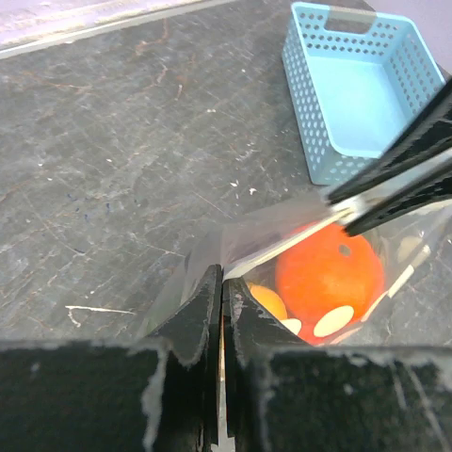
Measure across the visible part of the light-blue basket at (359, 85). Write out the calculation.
Real size ≈ 22.1 cm
Edges: (292, 99), (435, 65)
Size in the image = √((435 - 292)² + (99 - 65)²) = 147 px
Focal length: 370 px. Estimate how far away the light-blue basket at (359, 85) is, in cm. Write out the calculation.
Distance from the camera = focal length · real size / size in the image = 370 · 22.1 / 147 = 55.6 cm
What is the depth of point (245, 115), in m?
0.54
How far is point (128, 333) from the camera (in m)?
0.36
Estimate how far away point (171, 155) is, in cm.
47.7
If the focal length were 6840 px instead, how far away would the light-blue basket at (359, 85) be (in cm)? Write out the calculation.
Distance from the camera = focal length · real size / size in the image = 6840 · 22.1 / 147 = 1028.3 cm
